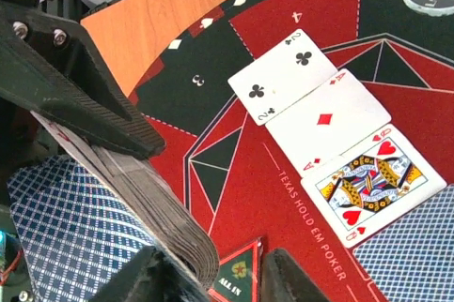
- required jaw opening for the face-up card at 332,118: 5.9 cm
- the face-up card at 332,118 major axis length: 8.5 cm
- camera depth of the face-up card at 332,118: 30.8 cm
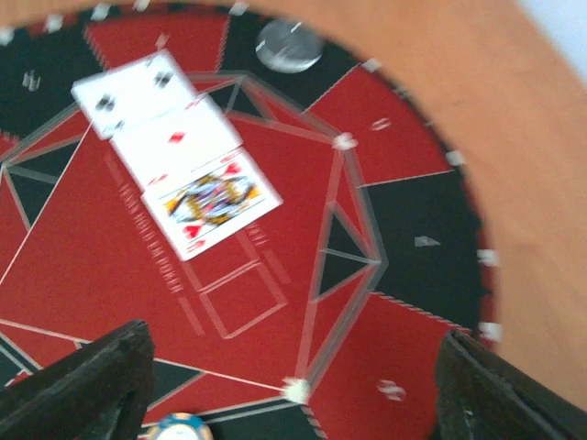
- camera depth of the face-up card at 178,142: 29.5 cm
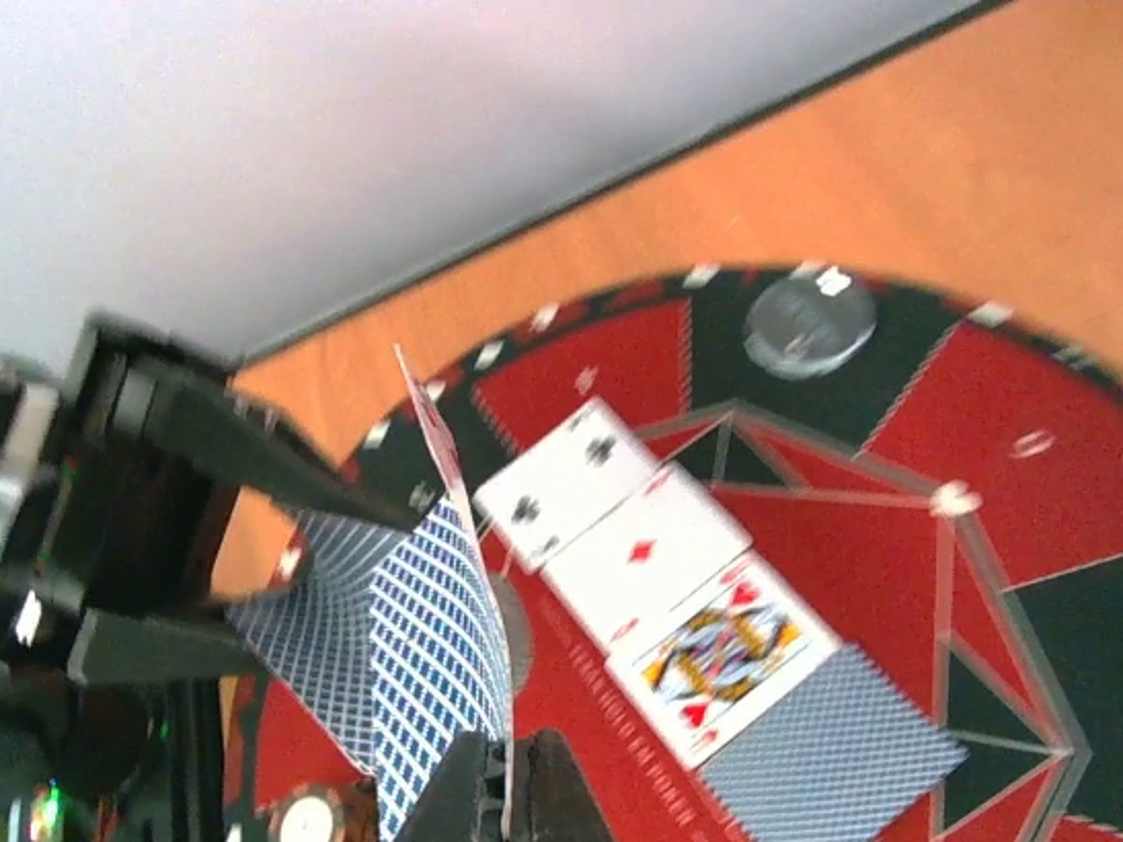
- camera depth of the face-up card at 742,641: 36.3 cm
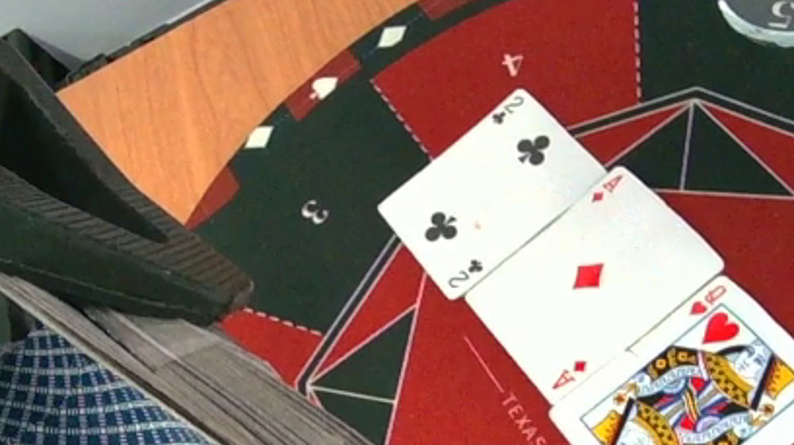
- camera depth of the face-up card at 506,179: 33.1 cm
